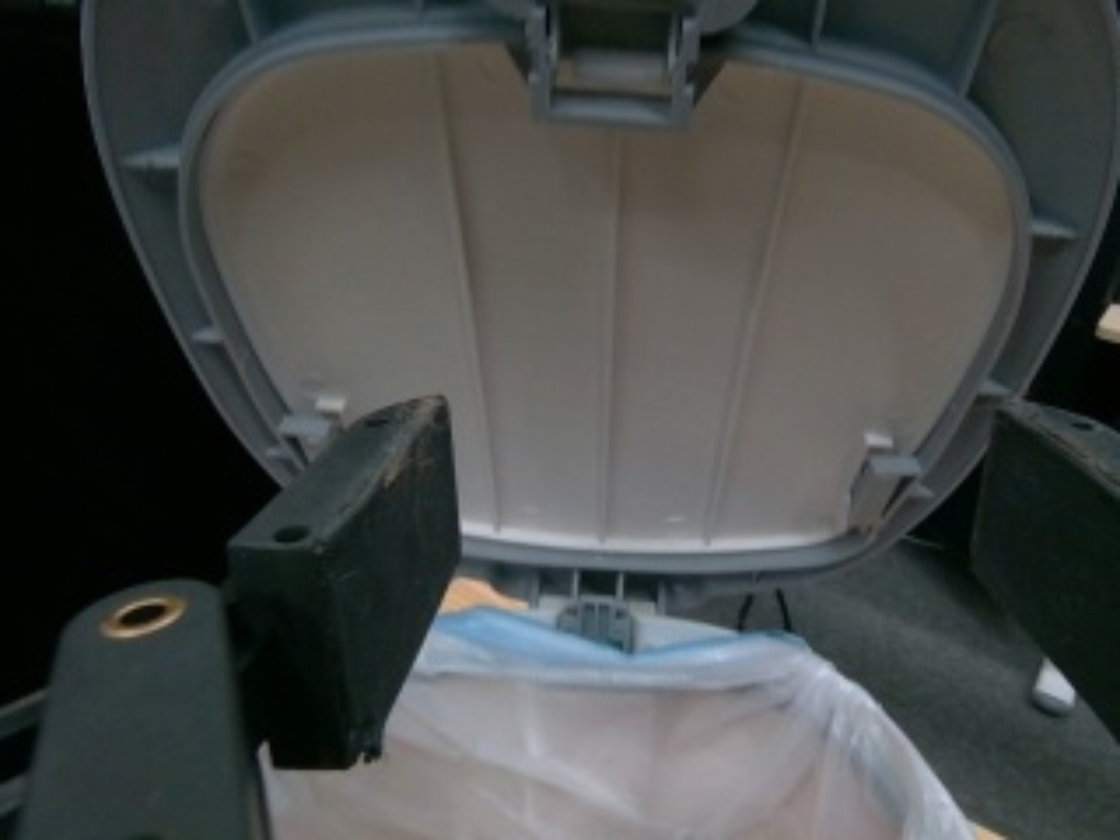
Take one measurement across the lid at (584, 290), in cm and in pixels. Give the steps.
Real size ≈ 19.1 cm
Endpoints: (155, 290), (1072, 290)
Size in the image = 1072 - 155 = 917 px
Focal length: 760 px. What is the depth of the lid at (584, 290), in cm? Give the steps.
Distance from the camera = focal length * real size / size in the image = 760 * 19.1 / 917 = 15.8 cm
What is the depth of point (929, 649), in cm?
158.7
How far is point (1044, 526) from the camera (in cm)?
8.8
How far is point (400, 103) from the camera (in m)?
0.136
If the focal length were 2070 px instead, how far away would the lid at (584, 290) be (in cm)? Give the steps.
Distance from the camera = focal length * real size / size in the image = 2070 * 19.1 / 917 = 43.1 cm
